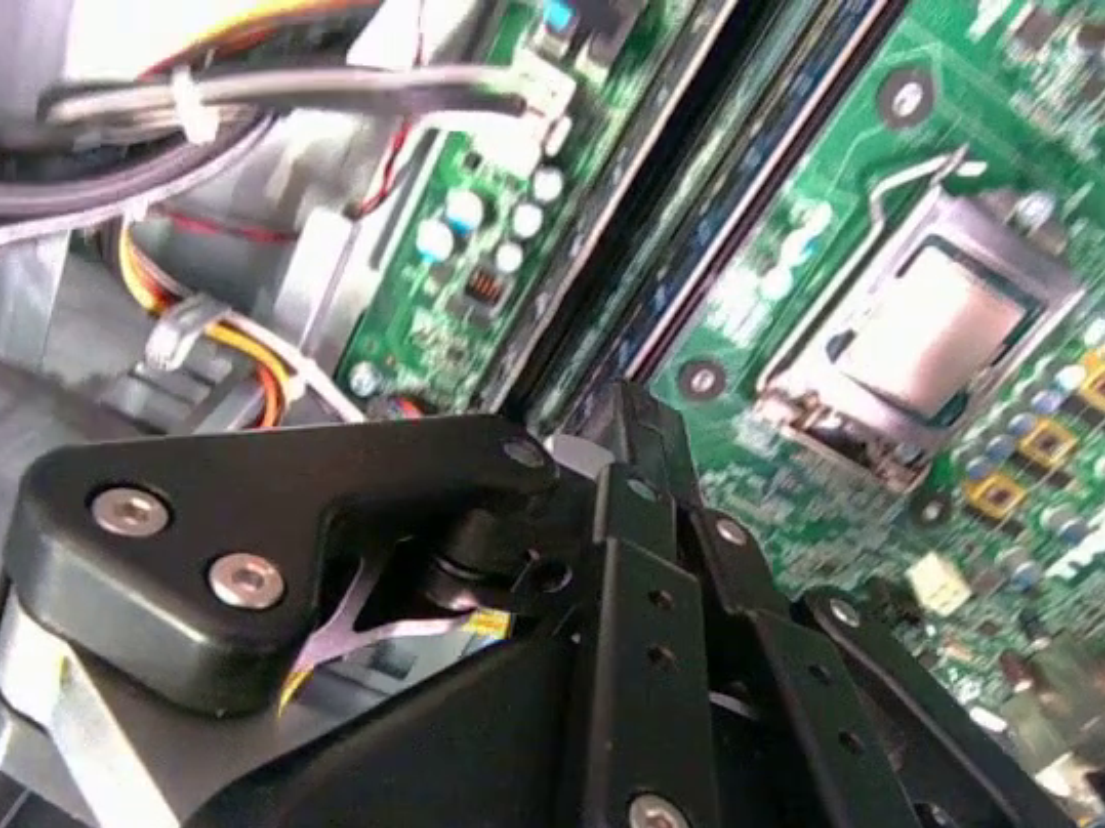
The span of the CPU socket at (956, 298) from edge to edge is 6.7 cm.
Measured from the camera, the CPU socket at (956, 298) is 18.4 cm away.
